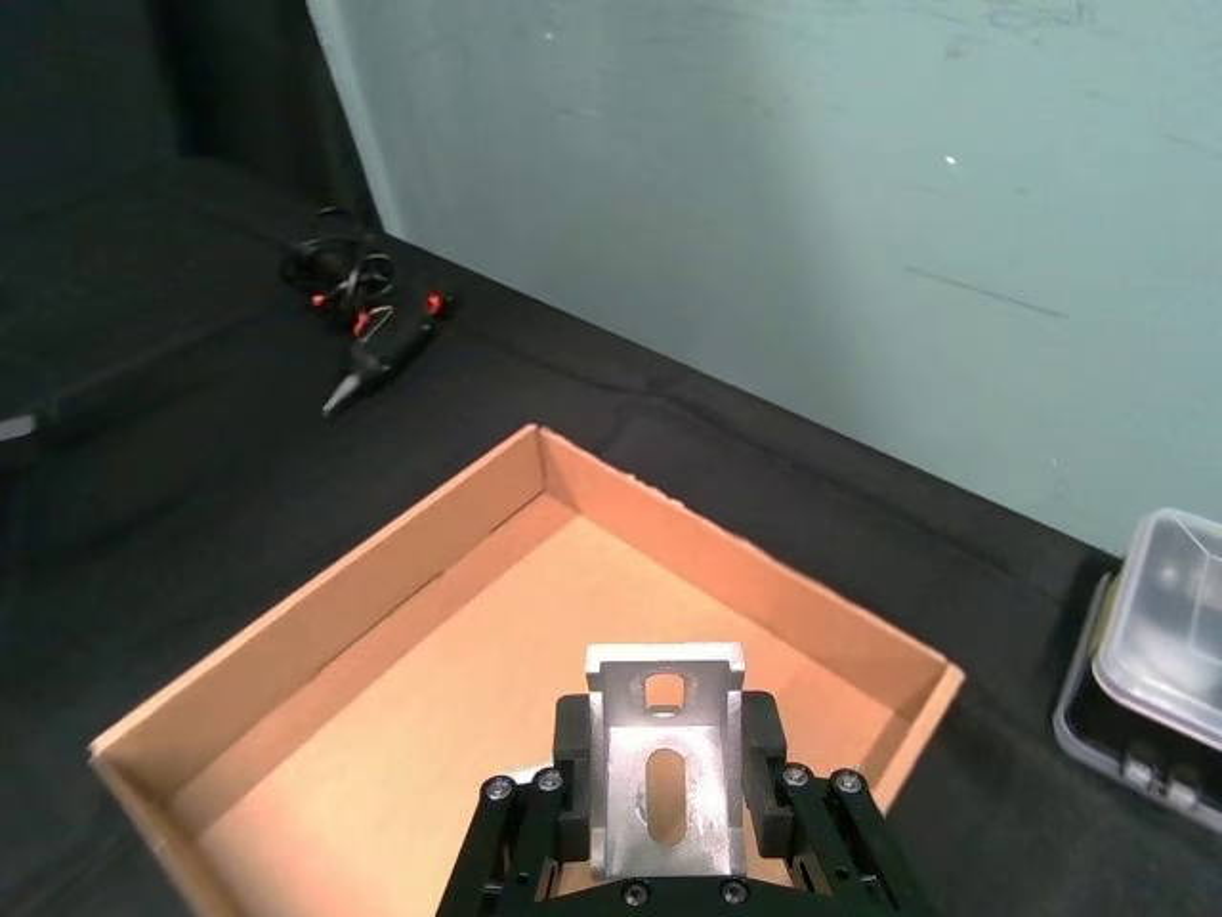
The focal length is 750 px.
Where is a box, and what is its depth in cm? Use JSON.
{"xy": [298, 778], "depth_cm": 26.8}
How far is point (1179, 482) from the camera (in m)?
0.563
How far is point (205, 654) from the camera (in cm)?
30.8
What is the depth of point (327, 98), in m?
0.883
